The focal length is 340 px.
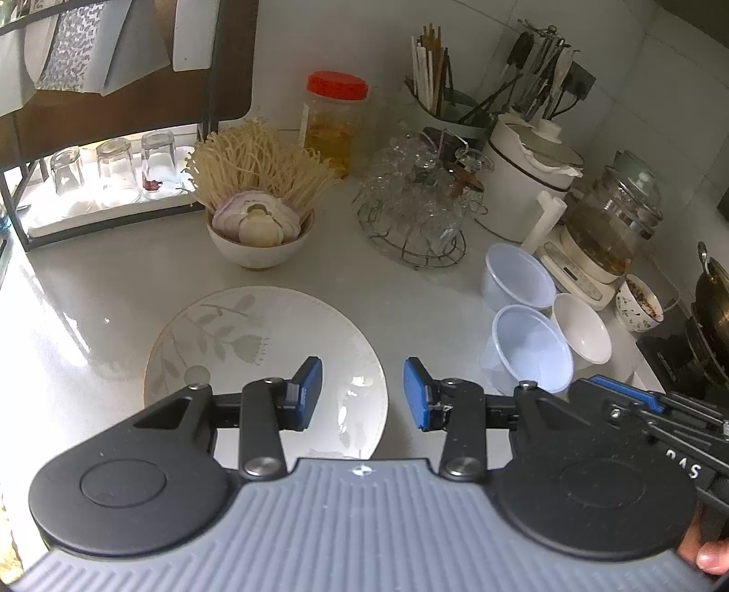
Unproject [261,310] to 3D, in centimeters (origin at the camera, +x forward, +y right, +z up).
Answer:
(29.3, -9.2, -2.0)

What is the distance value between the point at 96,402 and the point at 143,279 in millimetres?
147

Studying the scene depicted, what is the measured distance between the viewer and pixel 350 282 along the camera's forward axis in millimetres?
399

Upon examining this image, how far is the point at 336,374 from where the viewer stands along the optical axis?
29.0 centimetres

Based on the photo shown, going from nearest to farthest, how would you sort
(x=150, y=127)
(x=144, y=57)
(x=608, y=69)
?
1. (x=144, y=57)
2. (x=150, y=127)
3. (x=608, y=69)

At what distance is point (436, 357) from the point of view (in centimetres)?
35.9

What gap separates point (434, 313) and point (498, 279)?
0.391 ft

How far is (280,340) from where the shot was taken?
296 millimetres

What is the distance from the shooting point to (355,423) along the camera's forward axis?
0.857 feet

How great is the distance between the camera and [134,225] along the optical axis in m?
0.36

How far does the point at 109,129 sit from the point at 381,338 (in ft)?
1.38

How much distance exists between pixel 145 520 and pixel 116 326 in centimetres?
31.2

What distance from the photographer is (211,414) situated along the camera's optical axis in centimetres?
8.6

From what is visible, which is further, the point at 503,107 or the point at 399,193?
the point at 503,107

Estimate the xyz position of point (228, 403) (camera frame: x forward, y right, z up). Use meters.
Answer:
(0.092, -0.041, -0.034)

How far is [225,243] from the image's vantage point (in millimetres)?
304

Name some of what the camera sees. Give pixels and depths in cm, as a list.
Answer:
- leaf-patterned plate (255, 345): 28.7 cm

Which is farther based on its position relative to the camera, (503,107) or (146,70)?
(503,107)
